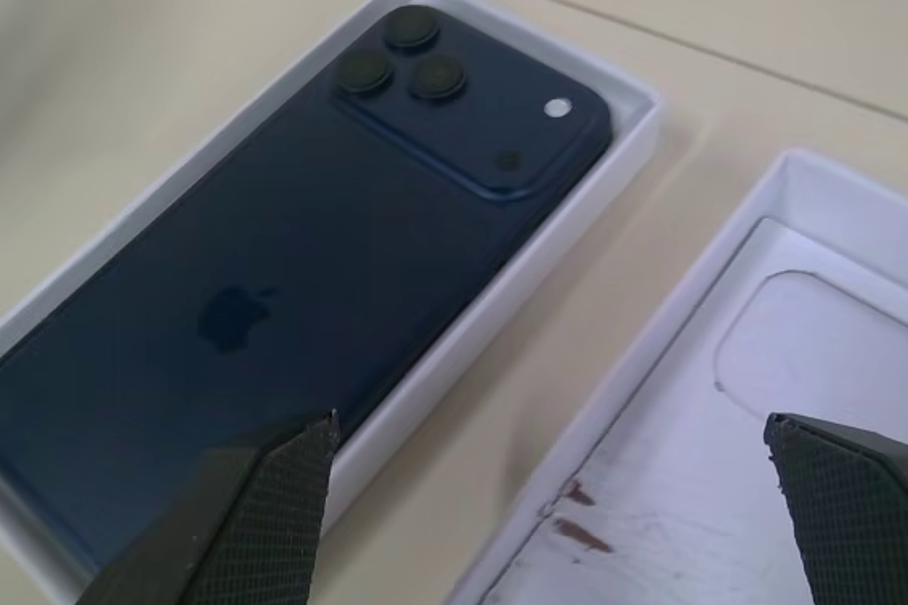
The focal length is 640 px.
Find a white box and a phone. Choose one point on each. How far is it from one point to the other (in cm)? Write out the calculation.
White box: at (636, 105), depth ≈ 18.2 cm
Phone: at (385, 150), depth ≈ 17.5 cm
Offset across the image ≈ 7.3 cm
Depth offset = 18.2 - 17.5 = 0.7 cm
Straight-line distance = √(offset across the image² + depth offset²) = √(7.3² + 0.7²) = 7.3 cm
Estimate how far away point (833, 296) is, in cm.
16.2
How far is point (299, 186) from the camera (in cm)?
17.3
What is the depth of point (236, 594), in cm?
6.5
